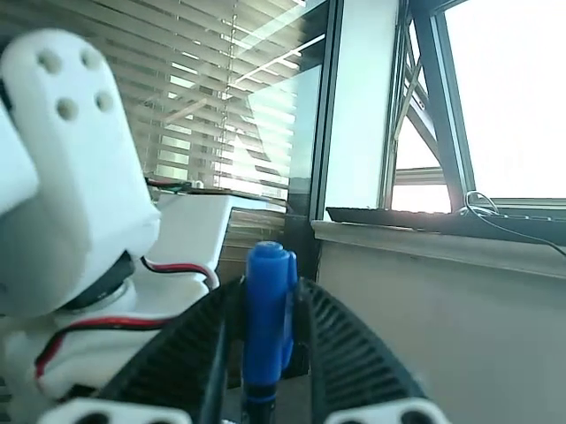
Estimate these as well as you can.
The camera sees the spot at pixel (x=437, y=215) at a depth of 493 millimeters.
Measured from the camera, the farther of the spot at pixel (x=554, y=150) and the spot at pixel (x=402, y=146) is the spot at pixel (x=402, y=146).
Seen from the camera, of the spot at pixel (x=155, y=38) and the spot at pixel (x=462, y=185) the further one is the spot at pixel (x=462, y=185).
